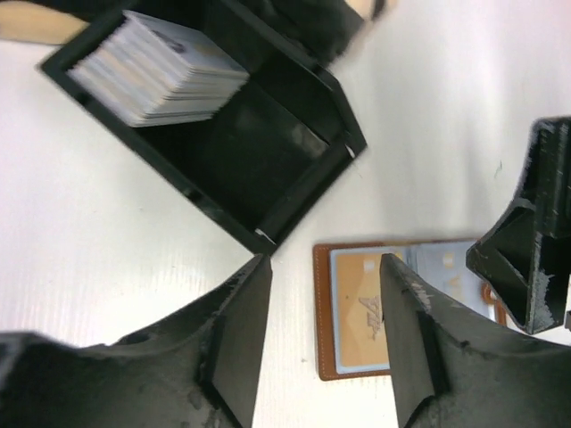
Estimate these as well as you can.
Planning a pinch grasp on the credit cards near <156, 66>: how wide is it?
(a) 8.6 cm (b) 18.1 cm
a
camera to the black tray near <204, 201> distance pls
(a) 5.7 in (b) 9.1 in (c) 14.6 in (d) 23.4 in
b
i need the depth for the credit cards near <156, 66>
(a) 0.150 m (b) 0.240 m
b
